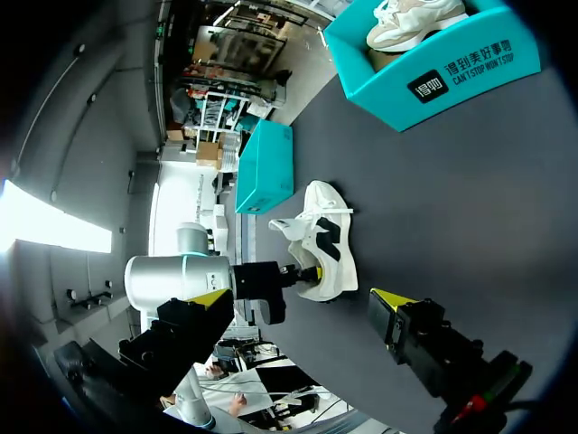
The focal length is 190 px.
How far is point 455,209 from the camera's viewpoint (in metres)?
0.214

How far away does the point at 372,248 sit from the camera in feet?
1.182

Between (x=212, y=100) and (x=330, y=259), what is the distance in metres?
3.641

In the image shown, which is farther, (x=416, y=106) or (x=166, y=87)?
(x=166, y=87)

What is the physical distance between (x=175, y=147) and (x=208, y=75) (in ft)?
9.073

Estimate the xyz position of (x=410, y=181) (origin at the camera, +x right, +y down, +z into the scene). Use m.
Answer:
(0.191, -0.072, 0.288)

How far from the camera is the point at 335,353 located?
419 millimetres

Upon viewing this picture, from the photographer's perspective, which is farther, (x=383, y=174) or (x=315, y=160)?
(x=315, y=160)

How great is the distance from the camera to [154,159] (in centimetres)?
376.4

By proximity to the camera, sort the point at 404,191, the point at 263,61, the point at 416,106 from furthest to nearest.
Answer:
1. the point at 263,61
2. the point at 404,191
3. the point at 416,106

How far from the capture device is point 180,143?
13.661 feet

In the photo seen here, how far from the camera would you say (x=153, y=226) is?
145.01 inches

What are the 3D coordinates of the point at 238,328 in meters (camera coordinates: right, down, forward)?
(-0.833, 1.407, 2.145)

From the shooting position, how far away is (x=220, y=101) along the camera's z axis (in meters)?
2.727

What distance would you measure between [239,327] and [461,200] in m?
2.645

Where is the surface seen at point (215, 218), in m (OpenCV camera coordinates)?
(-1.108, -0.056, 2.269)

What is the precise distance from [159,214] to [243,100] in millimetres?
3400

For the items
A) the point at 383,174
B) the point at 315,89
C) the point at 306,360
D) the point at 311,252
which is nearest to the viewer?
the point at 383,174

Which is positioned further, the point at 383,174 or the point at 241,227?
the point at 241,227

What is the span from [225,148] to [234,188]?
1.296m

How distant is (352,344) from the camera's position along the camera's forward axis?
0.373m

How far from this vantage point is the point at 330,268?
0.374 m

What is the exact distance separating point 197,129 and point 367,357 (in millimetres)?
4878
